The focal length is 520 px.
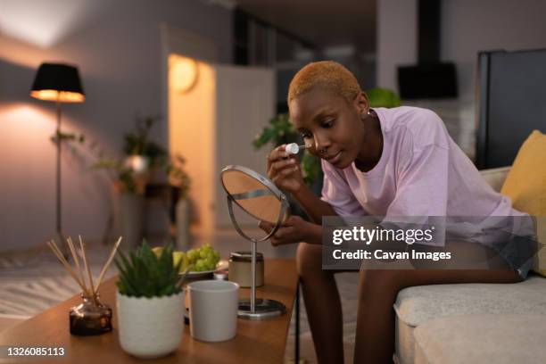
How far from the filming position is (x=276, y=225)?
3.64 feet

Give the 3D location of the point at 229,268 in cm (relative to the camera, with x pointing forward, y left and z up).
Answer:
(142, 12, -23)

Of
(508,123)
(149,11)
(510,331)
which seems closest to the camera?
(510,331)

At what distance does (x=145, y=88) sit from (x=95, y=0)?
38.6 inches

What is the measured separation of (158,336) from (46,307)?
2018 mm

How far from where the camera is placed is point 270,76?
6816mm

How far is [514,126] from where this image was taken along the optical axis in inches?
81.2

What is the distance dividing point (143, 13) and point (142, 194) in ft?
6.33

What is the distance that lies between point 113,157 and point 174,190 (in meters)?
0.68

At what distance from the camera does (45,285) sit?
3.11 m

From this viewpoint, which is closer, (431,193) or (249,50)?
(431,193)

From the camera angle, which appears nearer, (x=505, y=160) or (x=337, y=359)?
(x=337, y=359)

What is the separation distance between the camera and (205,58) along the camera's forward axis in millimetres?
6336

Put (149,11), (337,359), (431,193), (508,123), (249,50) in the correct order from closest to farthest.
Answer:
(431,193) → (337,359) → (508,123) → (149,11) → (249,50)

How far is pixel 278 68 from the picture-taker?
29.5 feet

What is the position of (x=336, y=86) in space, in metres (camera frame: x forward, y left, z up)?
(1.22, -0.15, 0.22)

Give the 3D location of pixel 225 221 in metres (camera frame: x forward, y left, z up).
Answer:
(6.51, 0.59, -0.49)

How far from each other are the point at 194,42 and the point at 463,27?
2.95 meters

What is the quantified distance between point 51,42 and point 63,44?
127 millimetres

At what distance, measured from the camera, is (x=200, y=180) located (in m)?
7.26

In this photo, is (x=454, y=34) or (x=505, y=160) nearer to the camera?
(x=505, y=160)

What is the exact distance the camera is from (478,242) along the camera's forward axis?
134cm

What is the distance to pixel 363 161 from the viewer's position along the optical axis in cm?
144
